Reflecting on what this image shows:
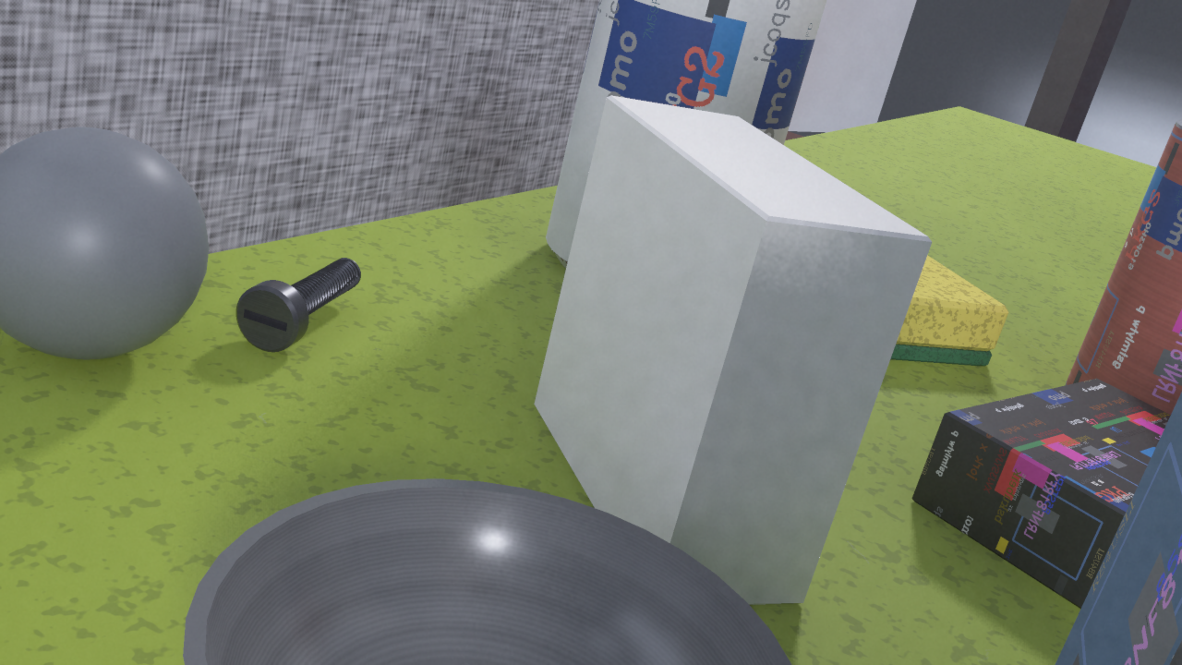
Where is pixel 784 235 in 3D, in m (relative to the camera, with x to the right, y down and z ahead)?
(0.037, -0.018, 0.222)

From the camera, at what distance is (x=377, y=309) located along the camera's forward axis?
0.366m

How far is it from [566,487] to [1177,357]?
0.222 meters

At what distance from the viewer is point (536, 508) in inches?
8.96

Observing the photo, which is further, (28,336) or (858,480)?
(858,480)

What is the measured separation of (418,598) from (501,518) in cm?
2.2

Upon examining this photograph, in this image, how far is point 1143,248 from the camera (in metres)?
0.397

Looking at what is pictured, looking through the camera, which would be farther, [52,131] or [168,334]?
[168,334]

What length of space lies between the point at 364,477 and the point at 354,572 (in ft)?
0.203

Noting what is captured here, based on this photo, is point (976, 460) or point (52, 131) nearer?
point (52, 131)

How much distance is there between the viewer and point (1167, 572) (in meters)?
0.156

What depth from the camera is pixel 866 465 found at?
0.344 metres

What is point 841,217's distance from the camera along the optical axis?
232 mm

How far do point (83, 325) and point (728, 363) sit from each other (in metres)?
0.150

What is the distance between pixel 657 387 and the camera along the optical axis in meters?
0.257

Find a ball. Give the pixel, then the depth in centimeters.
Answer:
(95, 243), 26.4 centimeters

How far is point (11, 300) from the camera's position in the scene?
0.266m

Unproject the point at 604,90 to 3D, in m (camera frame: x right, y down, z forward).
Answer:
(0.005, -0.084, 0.410)
